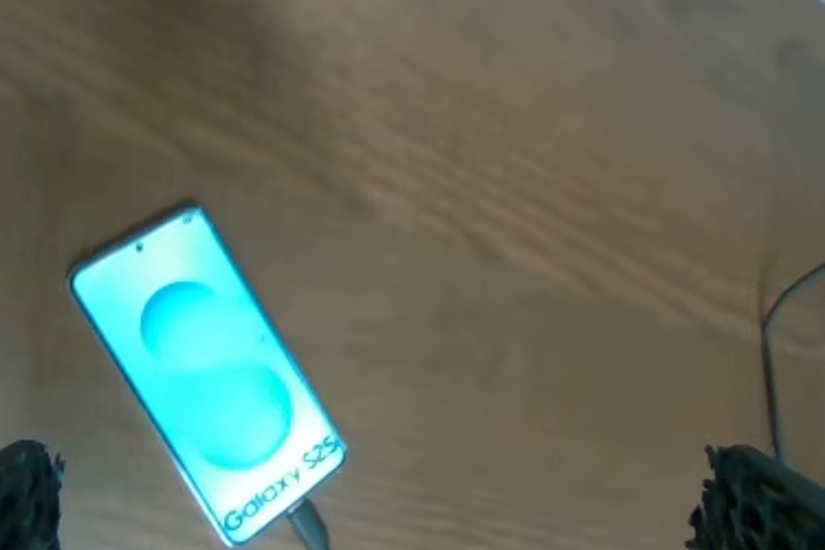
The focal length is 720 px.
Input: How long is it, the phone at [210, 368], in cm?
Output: 14.6 centimetres
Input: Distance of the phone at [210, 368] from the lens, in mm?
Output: 327 millimetres
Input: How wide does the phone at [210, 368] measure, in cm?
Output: 6.7 centimetres
